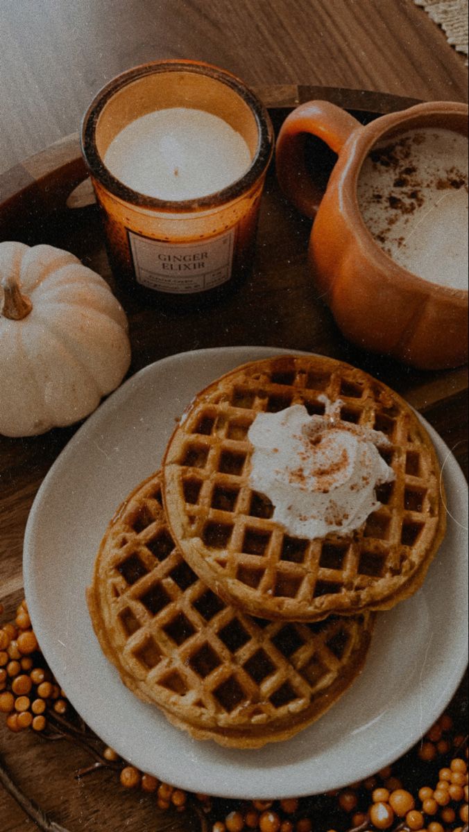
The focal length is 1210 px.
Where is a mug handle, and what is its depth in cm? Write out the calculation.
Location: (294, 149)
Edge pixels: (290, 200), (327, 101)
Span in pixels = sqrt((327 - 290)^2 + (200 - 101)^2) = 106 px
True span: about 4.4 cm
Depth = focal length * true span / span in pixels = 1210 * 4.4 / 106 = 50.2 cm
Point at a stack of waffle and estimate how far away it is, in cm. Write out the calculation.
Location: (248, 571)
Edge pixels: (164, 711), (374, 378)
Span in pixels = sqrt((374 - 164)^2 + (711 - 378)^2) = 394 px
True span: about 15.3 cm
Depth = focal length * true span / span in pixels = 1210 * 15.3 / 394 = 47.0 cm
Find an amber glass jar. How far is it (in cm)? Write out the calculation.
Location: (182, 219)
Edge pixels: (171, 61), (185, 299)
Span in pixels = sqrt((185 - 171)^2 + (299 - 61)^2) = 238 px
True span: about 9.6 cm
Depth = focal length * true span / span in pixels = 1210 * 9.6 / 238 = 48.8 cm
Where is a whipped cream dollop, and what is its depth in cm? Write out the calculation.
Location: (318, 469)
Edge pixels: (251, 426), (377, 507)
Span in pixels = sqrt((377 - 251)^2 + (507 - 426)^2) = 150 px
True span: about 5.8 cm
Depth = focal length * true span / span in pixels = 1210 * 5.8 / 150 = 46.8 cm
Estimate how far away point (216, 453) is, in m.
0.481
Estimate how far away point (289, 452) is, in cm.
47.1
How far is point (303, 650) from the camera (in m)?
0.469
